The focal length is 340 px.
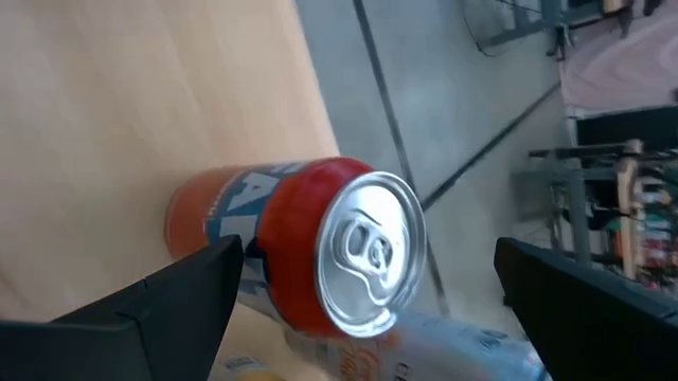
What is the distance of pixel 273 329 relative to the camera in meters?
0.225

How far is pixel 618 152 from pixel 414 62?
2162 mm

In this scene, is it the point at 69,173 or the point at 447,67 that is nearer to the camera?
the point at 69,173

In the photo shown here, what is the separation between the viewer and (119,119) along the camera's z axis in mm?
165

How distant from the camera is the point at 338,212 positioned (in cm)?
10.4

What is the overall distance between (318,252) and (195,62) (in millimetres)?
149

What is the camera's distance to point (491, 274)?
2821 mm

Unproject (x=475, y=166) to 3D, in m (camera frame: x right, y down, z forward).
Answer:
(0.974, -0.179, 2.584)

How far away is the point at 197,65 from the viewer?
19.1 cm

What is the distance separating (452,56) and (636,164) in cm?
183.7

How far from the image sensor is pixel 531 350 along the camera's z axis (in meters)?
0.144

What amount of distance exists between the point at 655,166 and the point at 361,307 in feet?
11.886

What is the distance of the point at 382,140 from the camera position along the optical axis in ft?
6.030

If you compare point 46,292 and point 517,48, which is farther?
point 517,48

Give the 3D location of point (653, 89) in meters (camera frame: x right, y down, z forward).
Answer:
(3.099, -1.020, 3.432)

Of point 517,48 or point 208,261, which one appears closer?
point 208,261

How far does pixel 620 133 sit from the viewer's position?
12.155 feet

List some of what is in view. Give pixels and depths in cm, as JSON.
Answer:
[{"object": "orange can", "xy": [307, 249], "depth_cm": 9.9}]
